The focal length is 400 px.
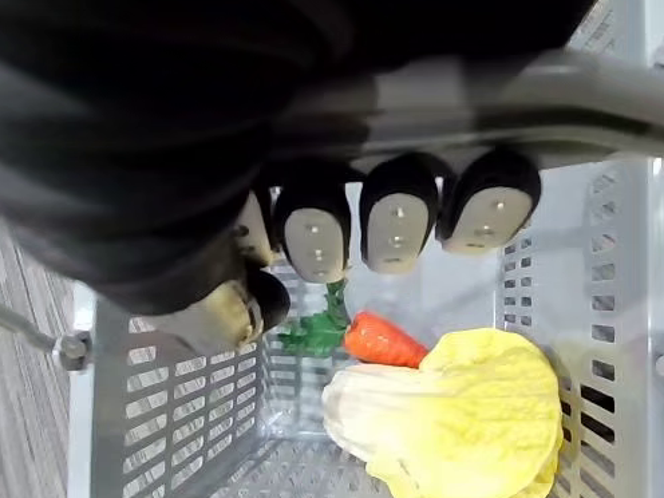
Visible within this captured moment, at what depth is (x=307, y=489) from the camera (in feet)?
0.870

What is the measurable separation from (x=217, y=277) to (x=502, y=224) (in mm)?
61

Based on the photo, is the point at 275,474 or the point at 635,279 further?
the point at 275,474

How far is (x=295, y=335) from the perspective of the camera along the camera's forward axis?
39.8 centimetres

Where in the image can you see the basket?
[184,391]

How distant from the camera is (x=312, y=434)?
1.228 feet

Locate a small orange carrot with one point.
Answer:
(384, 339)

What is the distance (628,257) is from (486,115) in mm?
144

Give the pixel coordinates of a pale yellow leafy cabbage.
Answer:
(471,445)

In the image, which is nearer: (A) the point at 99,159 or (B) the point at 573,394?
(A) the point at 99,159

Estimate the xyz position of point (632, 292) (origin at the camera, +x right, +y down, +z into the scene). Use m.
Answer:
(0.121, 0.018, 0.167)

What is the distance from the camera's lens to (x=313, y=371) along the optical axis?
0.390m

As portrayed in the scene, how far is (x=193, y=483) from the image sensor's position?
0.256 m

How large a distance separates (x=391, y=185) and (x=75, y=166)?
0.175 ft

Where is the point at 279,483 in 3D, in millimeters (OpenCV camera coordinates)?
(-38, 170, 278)

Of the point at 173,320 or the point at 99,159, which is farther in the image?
the point at 173,320

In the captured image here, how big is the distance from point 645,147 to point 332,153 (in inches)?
2.06

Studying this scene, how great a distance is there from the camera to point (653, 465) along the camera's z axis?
14.3 cm

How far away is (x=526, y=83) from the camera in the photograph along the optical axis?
64 millimetres

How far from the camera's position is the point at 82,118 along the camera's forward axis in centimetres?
5.0
